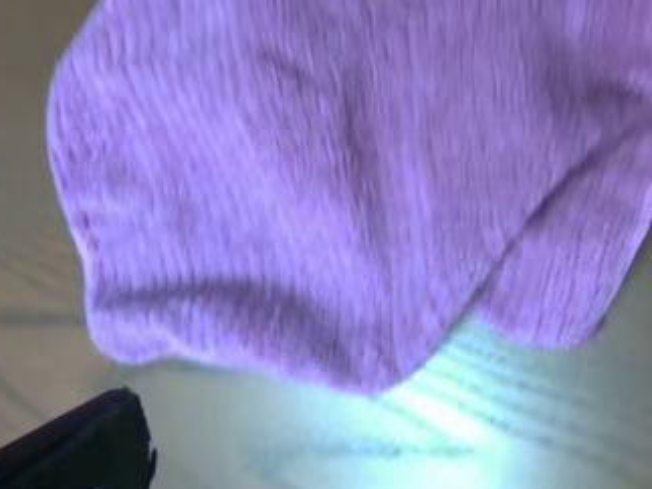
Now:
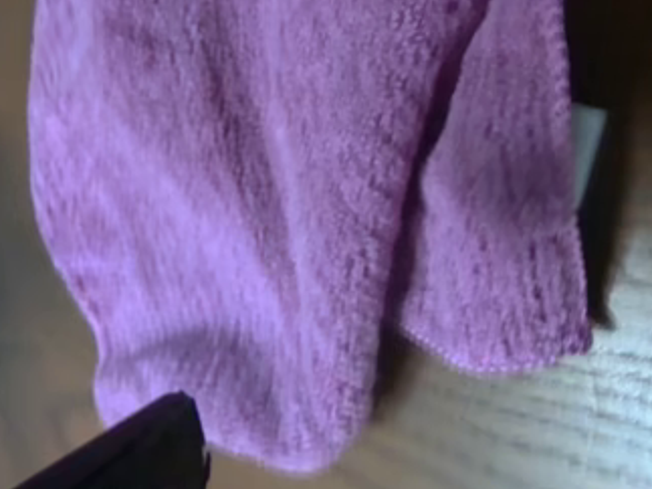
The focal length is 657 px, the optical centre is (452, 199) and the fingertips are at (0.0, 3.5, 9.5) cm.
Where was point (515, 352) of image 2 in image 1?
[561, 340]
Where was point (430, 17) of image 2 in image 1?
[570, 154]
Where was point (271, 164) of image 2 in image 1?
[383, 188]
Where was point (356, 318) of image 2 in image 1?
[457, 306]
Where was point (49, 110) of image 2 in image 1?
[102, 69]
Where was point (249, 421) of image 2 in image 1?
[321, 359]
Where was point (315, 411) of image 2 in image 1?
[398, 357]
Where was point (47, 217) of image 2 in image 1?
[65, 158]
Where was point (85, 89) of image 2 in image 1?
[185, 76]
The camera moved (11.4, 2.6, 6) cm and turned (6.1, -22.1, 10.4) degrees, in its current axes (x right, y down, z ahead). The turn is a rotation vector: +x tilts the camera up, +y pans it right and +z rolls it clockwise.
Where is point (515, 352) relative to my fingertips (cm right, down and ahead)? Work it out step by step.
In image 1: (561, 340)
Lens distortion: small
With the camera's turn undone = (561, 340) rotated by (-6.1, 22.1, -10.4) degrees = (900, 393)
Parallax in x = 900 - 515 = 385 px
Pixels from centre = 900 - 452 = 448 px
Depth = (focal length · move right - pixels from centre · move ahead) / parallax = (657 · 11.4 - 448 · 6) / 385 = (7489.8 - 2688) / 385 = 4801.8 / 385 = 12.5 cm
Right of the camera = (x - centre x) · depth / focal length = (515 - 452) · 12.5 / 657 = 1.2 cm
Down from the camera = (y - centre y) · depth / focal length = (352 - 199) · 12.5 / 657 = 2.9 cm
Offset = (right, down, depth) - fingertips = (1.2, 2.9, 12.5) - (0.0, 3.5, 9.5) = (1.2, -0.6, 3.0) cm
Would the fingertips close on that exact spot? no
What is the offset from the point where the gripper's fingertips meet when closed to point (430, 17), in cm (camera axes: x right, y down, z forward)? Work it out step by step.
In image 1: (570, 154)
Lens distortion: small
With the camera's turn undone = (570, 154) rotated by (-6.1, 22.1, -10.4) degrees = (859, 174)
Parallax in x = 859 - 430 = 429 px
Pixels from centre = 859 - 452 = 407 px
Depth = (focal length · move right - pixels from centre · move ahead) / parallax = (657 · 11.4 - 407 · 6) / 429 = (7489.8 - 2442) / 429 = 5047.8 / 429 = 11.8 cm
Right of the camera = (x - centre x) · depth / focal length = (430 - 452) · 11.8 / 657 = -0.4 cm
Down from the camera = (y - centre y) · depth / focal length = (17 - 199) · 11.8 / 657 = -3.3 cm
Offset = (right, down, depth) - fingertips = (-0.4, -3.3, 11.8) - (0.0, 3.5, 9.5) = (-0.4, -6.8, 2.3) cm
Would the fingertips close on that exact spot? no
